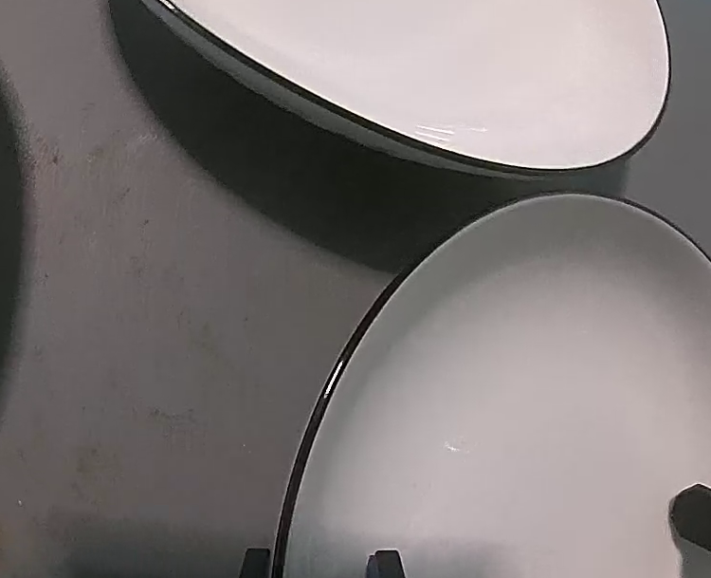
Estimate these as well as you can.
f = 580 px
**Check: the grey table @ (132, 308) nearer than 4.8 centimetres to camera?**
no

